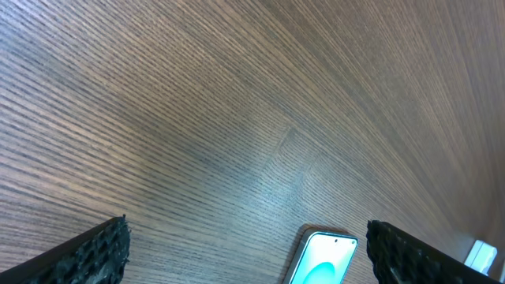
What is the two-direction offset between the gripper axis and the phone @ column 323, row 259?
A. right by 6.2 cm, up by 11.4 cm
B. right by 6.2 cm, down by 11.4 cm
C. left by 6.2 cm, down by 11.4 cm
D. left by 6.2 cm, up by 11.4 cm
B. right by 6.2 cm, down by 11.4 cm
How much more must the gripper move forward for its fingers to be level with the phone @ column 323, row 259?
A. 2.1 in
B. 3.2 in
B. 3.2 in
